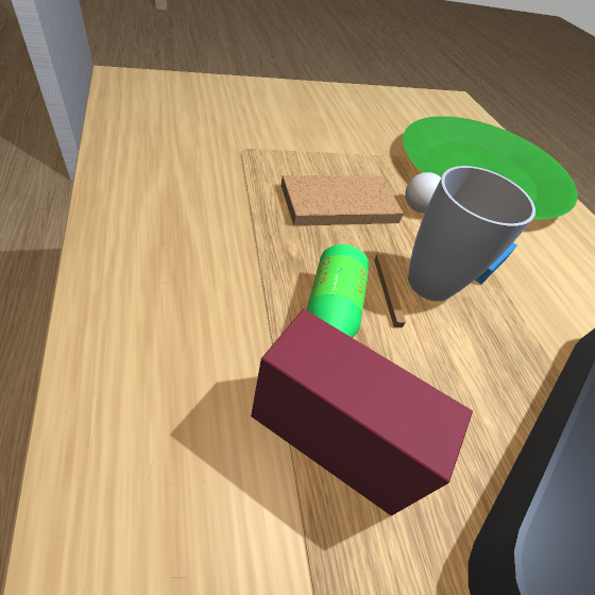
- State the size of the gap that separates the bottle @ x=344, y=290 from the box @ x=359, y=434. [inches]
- 0.6 inches.
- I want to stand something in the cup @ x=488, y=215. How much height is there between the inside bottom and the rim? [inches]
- 4.3 inches.
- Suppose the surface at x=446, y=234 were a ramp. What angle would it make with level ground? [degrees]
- 87 deg.
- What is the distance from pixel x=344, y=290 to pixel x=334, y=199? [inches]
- 6.7 inches.
